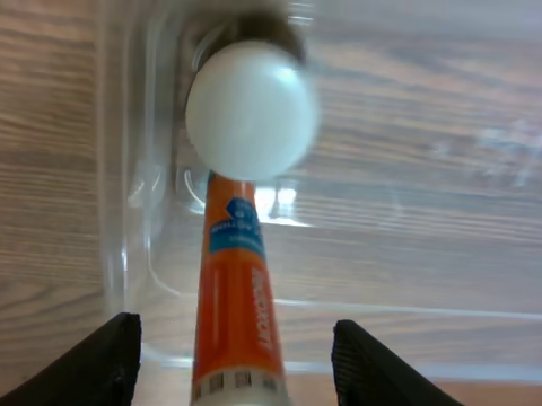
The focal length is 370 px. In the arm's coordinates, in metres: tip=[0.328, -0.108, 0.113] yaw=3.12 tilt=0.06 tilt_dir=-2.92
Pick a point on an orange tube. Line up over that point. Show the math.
Orange tube: at (234, 293)
Where the gripper would land: (223, 207)
Error right in the image ≈ 0.003 m
Error up in the image ≈ -0.007 m
Image right, in the arm's axes = (cos(yaw), sin(yaw)) = (cos(3.12), sin(3.12)) = (-1.000, 0.022)
Image up, in the arm's axes = (-sin(yaw), cos(yaw)) = (-0.022, -1.000)
Move = error right · image right + error up · image up = 0.003 · (-1.000, 0.022) + (-0.007) · (-0.022, -1.000) = (-0.003, 0.007) m
Target = tip + move = (0.328, -0.108) + (-0.003, 0.007) = (0.325, -0.101) m
Distance to move = √((-0.003)² + 0.007²) = 0.008 m
Lined up before the move (within 0.02 m)? 0.008 < 0.02, so yes
